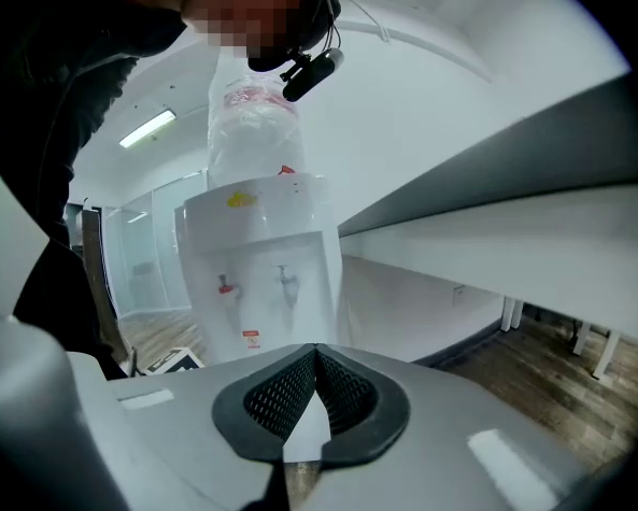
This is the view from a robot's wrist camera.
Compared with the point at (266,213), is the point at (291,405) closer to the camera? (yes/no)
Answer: yes
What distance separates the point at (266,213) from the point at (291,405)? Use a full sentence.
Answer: The actual distance between the point at (266,213) and the point at (291,405) is close to 0.236 m.
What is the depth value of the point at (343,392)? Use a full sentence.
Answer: The estimated depth of the point at (343,392) from the camera is 0.072 m.
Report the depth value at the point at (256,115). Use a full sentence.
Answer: The estimated depth of the point at (256,115) from the camera is 0.272 m.
